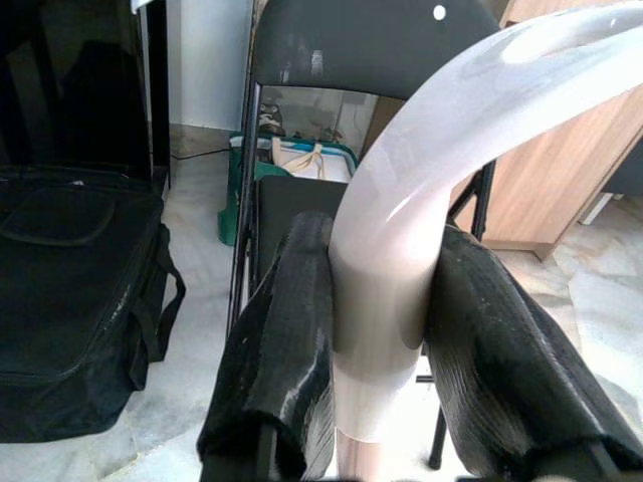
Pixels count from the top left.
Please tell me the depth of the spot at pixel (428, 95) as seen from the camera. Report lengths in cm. 6.5 cm
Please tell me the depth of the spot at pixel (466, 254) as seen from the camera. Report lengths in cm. 7.5 cm
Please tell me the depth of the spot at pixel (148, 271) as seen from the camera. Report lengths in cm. 76.4 cm
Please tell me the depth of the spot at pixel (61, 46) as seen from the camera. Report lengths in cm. 80.3 cm
